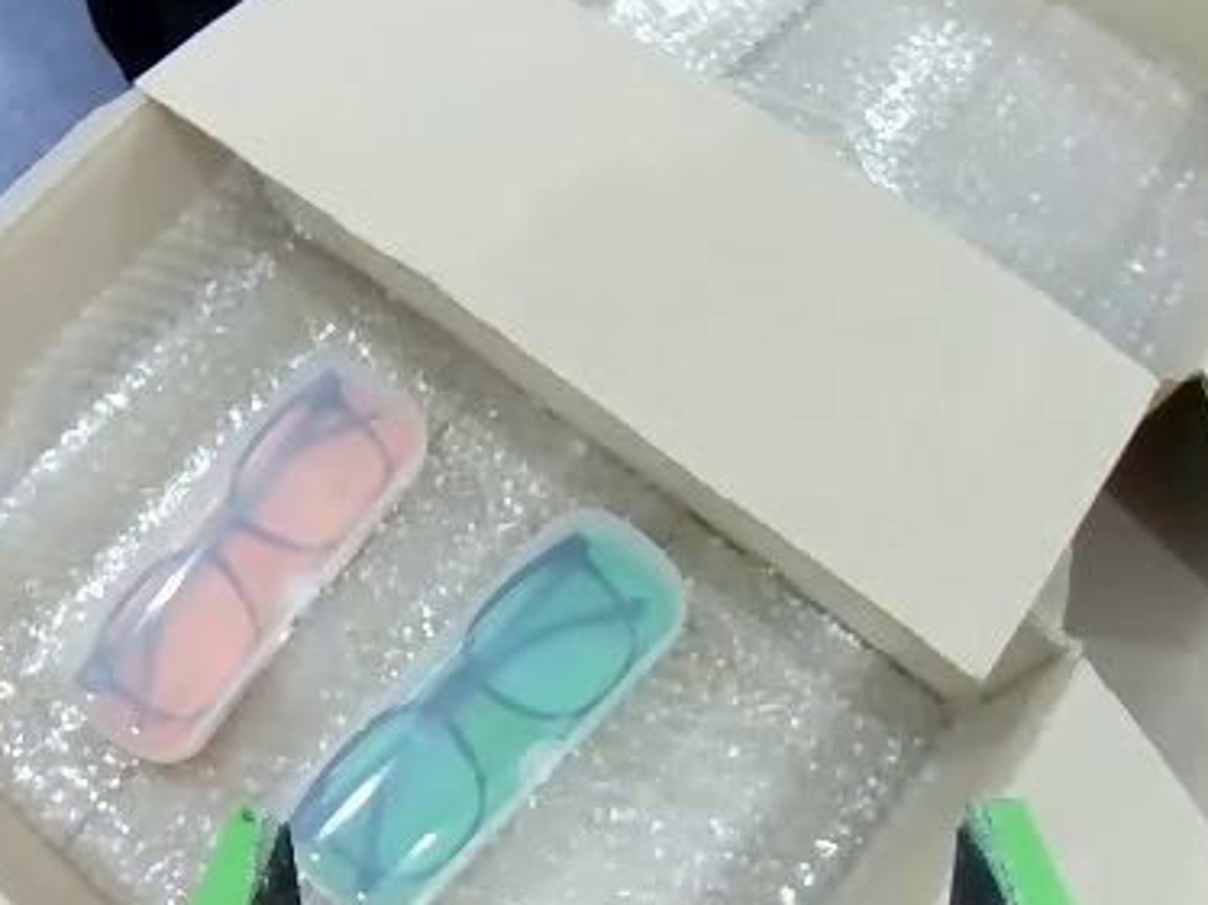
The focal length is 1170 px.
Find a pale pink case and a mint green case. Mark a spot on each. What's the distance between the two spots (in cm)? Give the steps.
Pale pink case: at (253, 560), depth ≈ 43.2 cm
Mint green case: at (486, 709), depth ≈ 38.1 cm
Gap in the image plane ≈ 10.3 cm
Depth gap = 43.2 - 38.1 = 5.1 cm
Straight-line distance = √(gap in the image plane² + depth gap²) = √(10.3² + 5.1²) = 11.5 cm
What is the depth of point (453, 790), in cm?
37.3
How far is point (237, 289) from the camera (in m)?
0.471
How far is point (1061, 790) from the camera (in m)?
0.307
